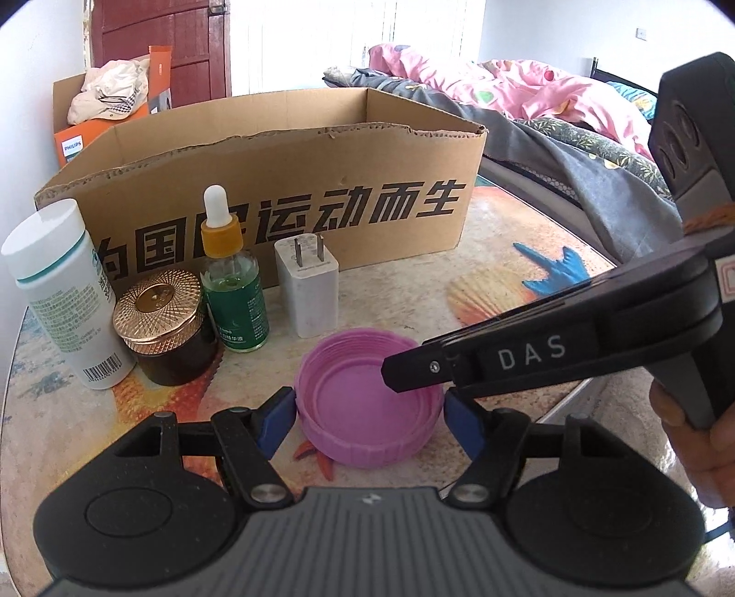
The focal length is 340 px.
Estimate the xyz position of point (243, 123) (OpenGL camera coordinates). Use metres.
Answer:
(-0.143, 0.218, -0.329)

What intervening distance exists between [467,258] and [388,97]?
0.661 feet

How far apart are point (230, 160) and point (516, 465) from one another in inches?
7.49

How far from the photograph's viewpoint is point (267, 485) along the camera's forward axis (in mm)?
62

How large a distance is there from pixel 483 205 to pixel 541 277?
0.143 m

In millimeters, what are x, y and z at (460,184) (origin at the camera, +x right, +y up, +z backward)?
(69, 100, -243)

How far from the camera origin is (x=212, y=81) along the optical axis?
1496 millimetres

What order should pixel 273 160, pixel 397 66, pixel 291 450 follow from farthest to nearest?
pixel 397 66
pixel 273 160
pixel 291 450

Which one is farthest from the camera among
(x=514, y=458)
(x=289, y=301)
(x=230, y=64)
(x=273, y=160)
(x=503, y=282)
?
(x=230, y=64)

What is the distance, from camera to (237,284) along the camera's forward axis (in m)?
0.165

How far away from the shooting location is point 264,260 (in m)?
0.222

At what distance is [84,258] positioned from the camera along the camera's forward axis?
127 millimetres

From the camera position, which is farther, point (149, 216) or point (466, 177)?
point (466, 177)

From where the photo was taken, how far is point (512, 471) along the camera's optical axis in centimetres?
6.8

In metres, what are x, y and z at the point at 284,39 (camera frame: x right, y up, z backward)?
(-0.498, 1.623, -1.495)

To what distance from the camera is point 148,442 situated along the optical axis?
76 mm

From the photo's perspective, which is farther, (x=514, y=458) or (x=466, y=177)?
(x=466, y=177)

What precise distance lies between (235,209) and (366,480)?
6.52 inches

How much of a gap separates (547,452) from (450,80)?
38.89 inches

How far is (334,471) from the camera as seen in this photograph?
0.149 metres

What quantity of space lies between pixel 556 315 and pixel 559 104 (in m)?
0.785

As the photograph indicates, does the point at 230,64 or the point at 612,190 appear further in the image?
the point at 230,64

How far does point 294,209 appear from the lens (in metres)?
0.205
